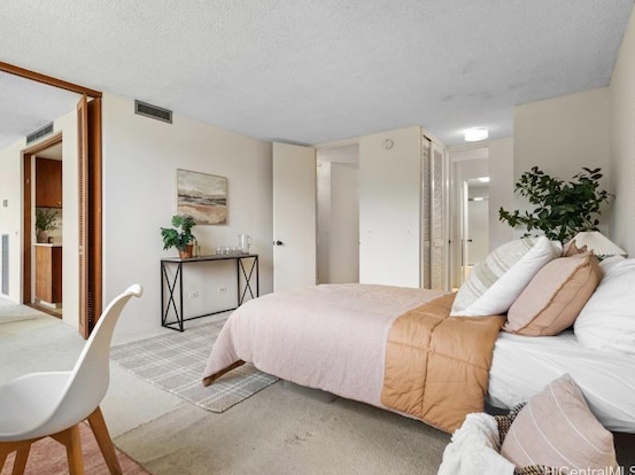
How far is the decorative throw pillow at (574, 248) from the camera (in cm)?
184.6
